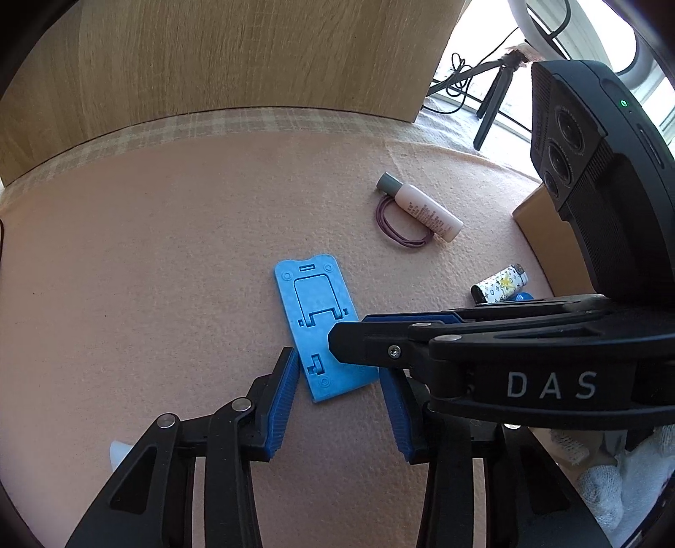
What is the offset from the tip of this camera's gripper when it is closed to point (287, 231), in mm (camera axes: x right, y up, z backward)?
(-31, 69, -24)

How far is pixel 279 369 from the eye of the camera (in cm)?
10.3

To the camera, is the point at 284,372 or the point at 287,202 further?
the point at 287,202

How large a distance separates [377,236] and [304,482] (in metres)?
0.16

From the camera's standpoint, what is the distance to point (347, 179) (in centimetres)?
18.7

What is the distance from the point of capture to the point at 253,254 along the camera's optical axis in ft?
0.47

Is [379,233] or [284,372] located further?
[379,233]

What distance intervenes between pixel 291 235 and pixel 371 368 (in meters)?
0.09

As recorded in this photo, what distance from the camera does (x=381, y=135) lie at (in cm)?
23.6

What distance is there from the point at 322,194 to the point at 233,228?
0.07 metres

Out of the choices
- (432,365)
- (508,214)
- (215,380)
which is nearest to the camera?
(432,365)

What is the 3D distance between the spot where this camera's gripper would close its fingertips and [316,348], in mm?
13

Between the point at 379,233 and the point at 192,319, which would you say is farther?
the point at 379,233

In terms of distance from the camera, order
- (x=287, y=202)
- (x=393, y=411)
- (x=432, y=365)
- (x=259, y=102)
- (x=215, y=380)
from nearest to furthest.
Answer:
1. (x=432, y=365)
2. (x=393, y=411)
3. (x=215, y=380)
4. (x=287, y=202)
5. (x=259, y=102)

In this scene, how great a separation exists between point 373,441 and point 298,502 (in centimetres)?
5.2

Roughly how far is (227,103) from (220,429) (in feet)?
0.85

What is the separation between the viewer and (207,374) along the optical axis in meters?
0.11

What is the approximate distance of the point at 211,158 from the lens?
16.1 cm

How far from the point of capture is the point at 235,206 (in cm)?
15.1

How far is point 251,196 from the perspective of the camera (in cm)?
15.7

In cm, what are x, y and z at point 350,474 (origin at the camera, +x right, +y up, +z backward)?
(0.6, -9.7, -10.9)

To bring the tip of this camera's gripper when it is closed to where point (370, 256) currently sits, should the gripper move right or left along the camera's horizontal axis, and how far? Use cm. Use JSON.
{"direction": "right", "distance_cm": 2.1}

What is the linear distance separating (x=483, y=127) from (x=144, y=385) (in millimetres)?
456

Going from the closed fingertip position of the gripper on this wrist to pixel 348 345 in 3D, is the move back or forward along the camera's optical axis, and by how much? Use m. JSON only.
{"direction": "back", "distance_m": 0.021}

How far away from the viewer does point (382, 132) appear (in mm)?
238

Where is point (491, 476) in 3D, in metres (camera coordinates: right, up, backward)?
(0.047, -0.058, -0.053)

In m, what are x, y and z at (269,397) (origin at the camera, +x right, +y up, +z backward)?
(-0.025, -0.039, -0.084)
